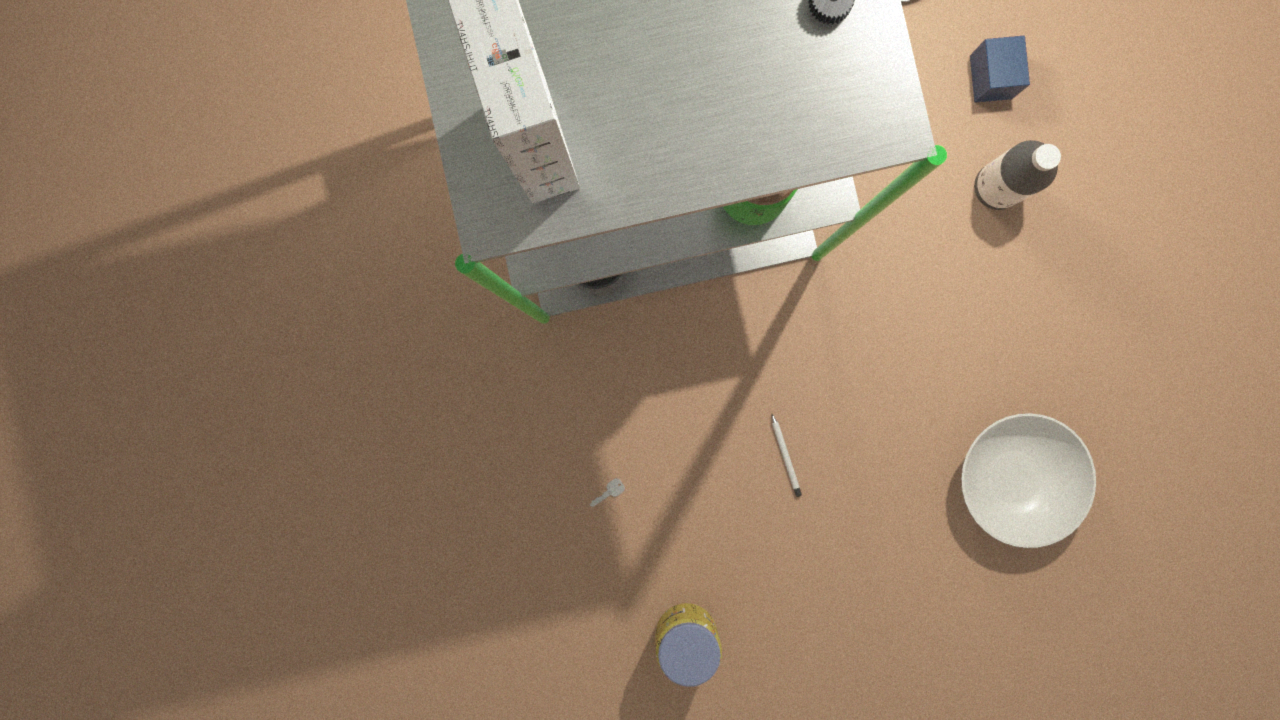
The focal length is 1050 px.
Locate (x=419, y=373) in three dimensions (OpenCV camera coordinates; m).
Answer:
(-0.304, 0.019, 1.453)

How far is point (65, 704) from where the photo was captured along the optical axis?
1445 millimetres

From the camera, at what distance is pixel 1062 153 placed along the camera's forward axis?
145.2cm

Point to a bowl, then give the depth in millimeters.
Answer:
[1028,480], 1435 millimeters

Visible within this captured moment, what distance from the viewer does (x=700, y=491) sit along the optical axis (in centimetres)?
144.3

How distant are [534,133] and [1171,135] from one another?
3.763ft

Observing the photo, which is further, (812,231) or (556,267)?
(812,231)

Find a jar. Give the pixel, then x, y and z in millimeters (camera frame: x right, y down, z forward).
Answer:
(688,645), at (60, 356, 1314)

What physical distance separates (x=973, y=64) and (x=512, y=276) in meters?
0.738

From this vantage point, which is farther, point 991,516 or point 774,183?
point 991,516

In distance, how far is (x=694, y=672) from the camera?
1.313 meters

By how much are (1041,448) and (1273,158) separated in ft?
1.687

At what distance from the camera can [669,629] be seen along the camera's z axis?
1331 millimetres

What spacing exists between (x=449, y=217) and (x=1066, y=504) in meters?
0.923

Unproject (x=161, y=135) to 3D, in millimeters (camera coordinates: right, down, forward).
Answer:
(-667, -313, 1468)

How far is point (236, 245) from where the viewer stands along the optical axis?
1.462 metres

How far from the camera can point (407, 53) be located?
1.467 meters

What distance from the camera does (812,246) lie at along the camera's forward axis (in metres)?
1.441

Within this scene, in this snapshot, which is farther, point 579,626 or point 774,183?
point 579,626
